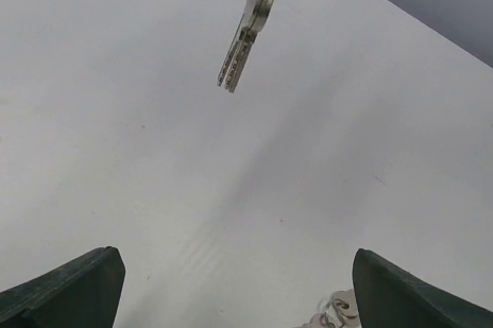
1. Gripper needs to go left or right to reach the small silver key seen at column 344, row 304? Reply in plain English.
Pretty sure it's right.
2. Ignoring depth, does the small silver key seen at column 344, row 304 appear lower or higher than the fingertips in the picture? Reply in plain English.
The small silver key seen at column 344, row 304 is lower in the picture.
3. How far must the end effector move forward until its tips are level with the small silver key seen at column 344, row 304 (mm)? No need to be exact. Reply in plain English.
Roughly 41 millimetres.
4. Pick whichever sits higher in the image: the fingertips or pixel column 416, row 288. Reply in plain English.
The fingertips are higher in the image.
